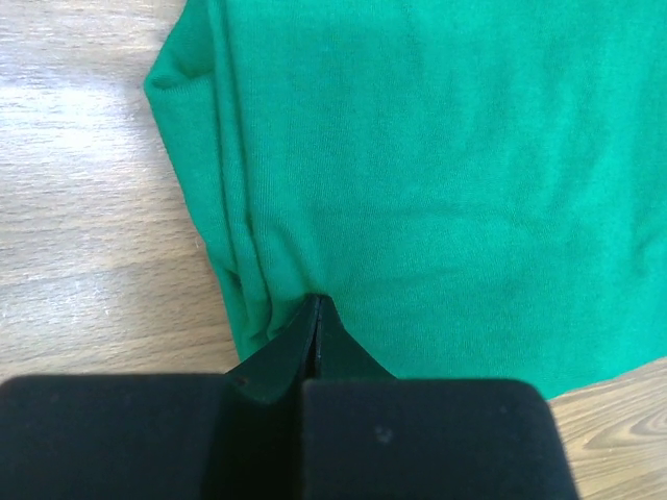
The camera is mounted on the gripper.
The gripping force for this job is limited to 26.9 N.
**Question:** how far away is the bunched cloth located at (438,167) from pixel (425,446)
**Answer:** About 13.7 centimeters, straight-line.

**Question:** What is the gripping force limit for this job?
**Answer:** The gripping force limit is 26.9 N.

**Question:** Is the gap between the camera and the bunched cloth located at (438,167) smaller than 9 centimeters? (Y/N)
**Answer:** N

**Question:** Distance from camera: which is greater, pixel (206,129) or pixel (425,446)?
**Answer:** Pixel (206,129) is more distant.

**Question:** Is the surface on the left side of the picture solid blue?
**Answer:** No, it's brown with a wood grain.

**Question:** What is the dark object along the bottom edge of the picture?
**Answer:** It is the black gripper that the camera is mounted with.

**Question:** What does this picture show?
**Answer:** A green cloth with folds along its left side lies on a wood-grain surface, with the dark gripper at the bottom of the view.

